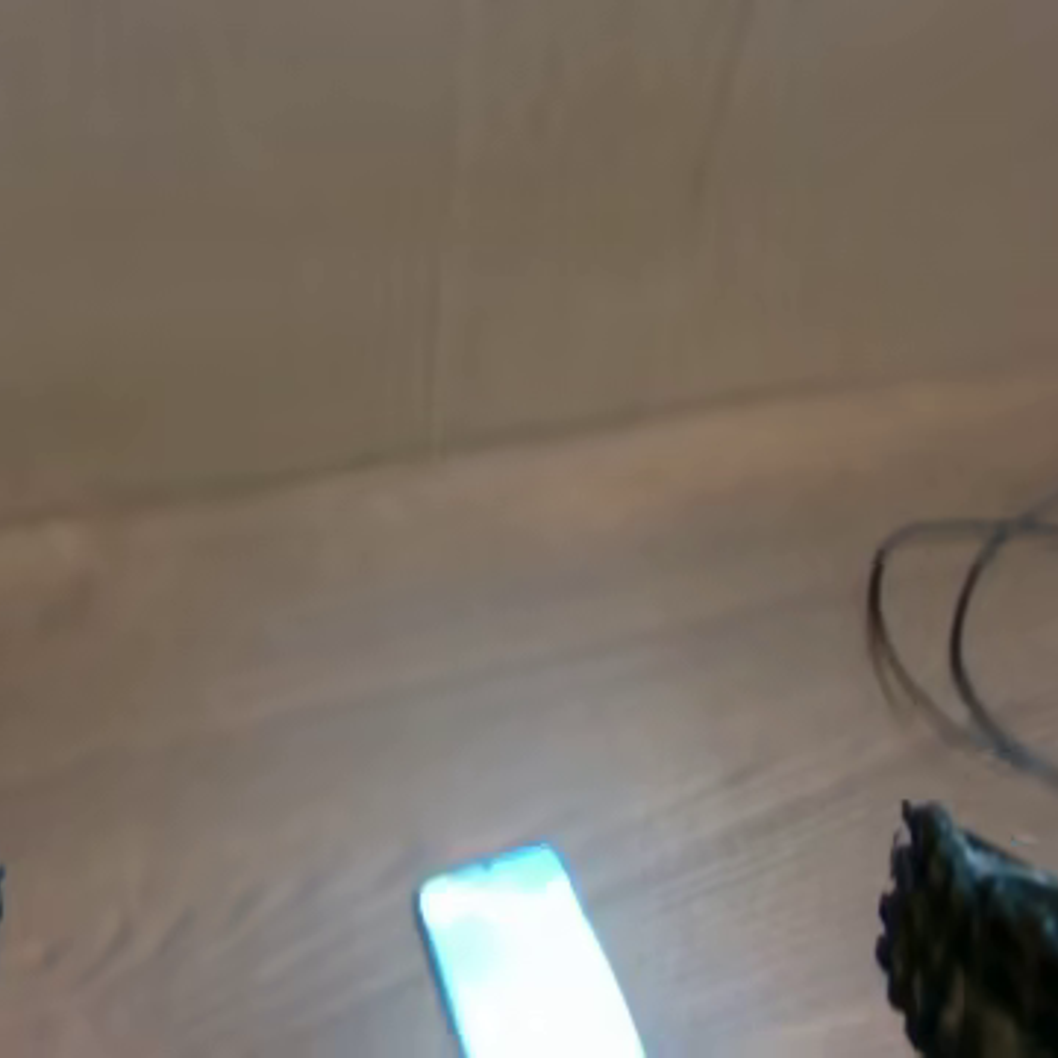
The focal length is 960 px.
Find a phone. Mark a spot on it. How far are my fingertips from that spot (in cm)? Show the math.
Where the fingertips would meet: at (439, 868), depth ≈ 9.5 cm
Phone: at (521, 968), depth ≈ 44.3 cm
Ahead = object depth - fingertip depth = 44.3 - 9.5 = 34.8 cm
Right of the fingertips ≈ 3.4 cm
Down from the fingertips ≈ 17.0 cm
Straight-line distance = √(ahead² + right² + down²) = √(34.8² + 3.4² + 17.0²) = 38.9 cm
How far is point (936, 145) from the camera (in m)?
0.548
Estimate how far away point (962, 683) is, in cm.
55.2
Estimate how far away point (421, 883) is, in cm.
47.4
